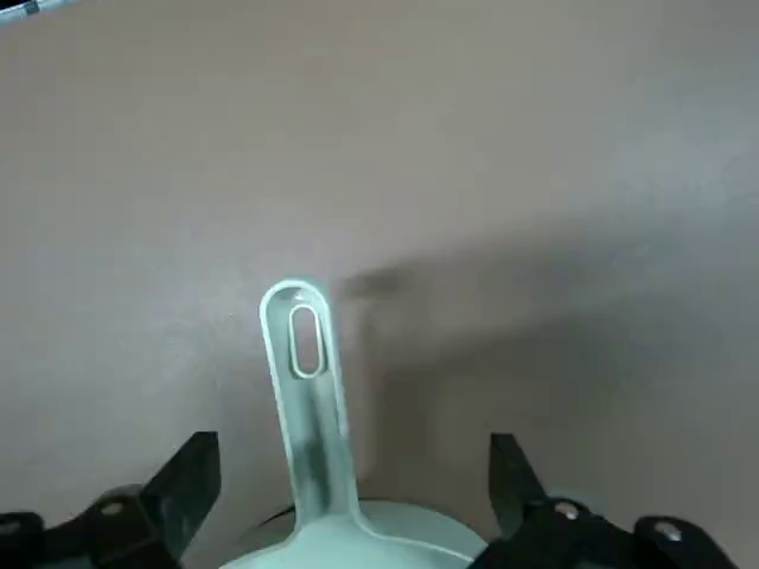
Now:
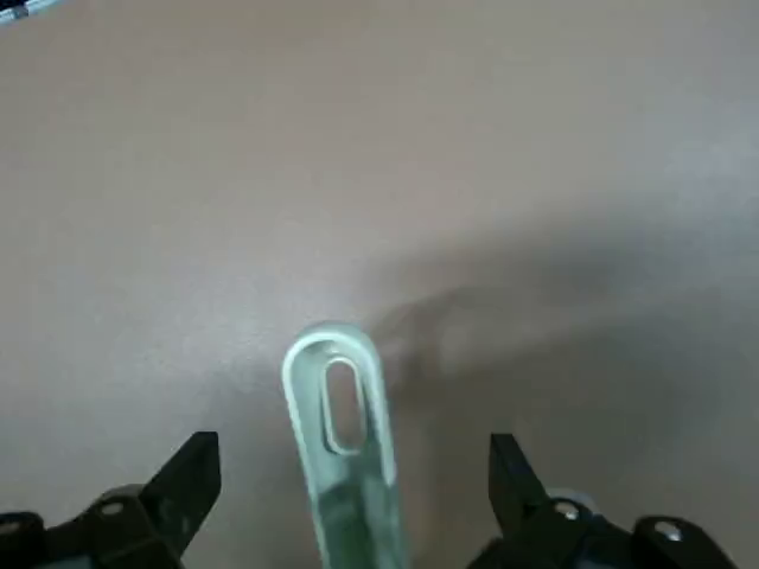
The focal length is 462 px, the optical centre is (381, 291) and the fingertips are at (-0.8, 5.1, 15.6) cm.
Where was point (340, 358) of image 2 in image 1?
[304, 305]
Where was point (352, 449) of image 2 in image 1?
[312, 374]
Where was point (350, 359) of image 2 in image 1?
[312, 306]
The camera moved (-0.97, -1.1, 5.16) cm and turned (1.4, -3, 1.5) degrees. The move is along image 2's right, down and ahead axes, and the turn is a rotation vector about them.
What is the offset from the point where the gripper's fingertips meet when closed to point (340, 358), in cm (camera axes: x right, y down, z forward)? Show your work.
Match in image 1: (304, 305)
Lens distortion: small
Without the rotation = (304, 305) rotated by (-1.4, 3, -1.5) degrees = (329, 318)
Parallax in y = 318 − 358 = -40 px
Pixels from centre = 318 − 291 = 27 px
Depth = (focal length × move down − pixels from centre × move ahead) ÷ parallax = (462 × (-1.1) − 27 × 5.16) ÷ (-40) = (-508.2 − 139.32) ÷ (-40) = -647.52 ÷ (-40) = 16.2 cm
Right of the camera = (x − centre x) × depth ÷ focal length = (340 − 381) × 16.2 ÷ 462 = -1.4 cm
Down from the camera = (y − centre y) × depth ÷ focal length = (358 − 291) × 16.2 ÷ 462 = 2.3 cm
Offset = (right, down, depth) − fingertips = (-1.4, 2.3, 16.2) − (-0.8, 5.1, 15.6) = (-0.6, -2.8, 0.6) cm
Is that point where the fingertips would close? no
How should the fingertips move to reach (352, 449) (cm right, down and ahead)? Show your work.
Match in image 1: (312, 374)
Lens distortion: small
Without the rotation = (312, 374) rotated by (-1.4, 3, -1.5) degrees = (339, 387)
Parallax in y = 387 − 449 = -62 px
Pixels from centre = 387 − 291 = 96 px
Depth = (focal length × move down − pixels from centre × move ahead) ÷ parallax = (462 × (-1.1) − 96 × 5.16) ÷ (-62) = (-508.2 − 495.36) ÷ (-62) = -1003.56 ÷ (-62) = 16.2 cm
Right of the camera = (x − centre x) × depth ÷ focal length = (352 − 381) × 16.2 ÷ 462 = -1.0 cm
Down from the camera = (y − centre y) × depth ÷ focal length = (449 − 291) × 16.2 ÷ 462 = 5.5 cm
Offset = (right, down, depth) − fingertips = (-1.0, 5.5, 16.2) − (-0.8, 5.1, 15.6) = (-0.2, 0.4, 0.6) cm
Is that point where the fingertips would close? yes
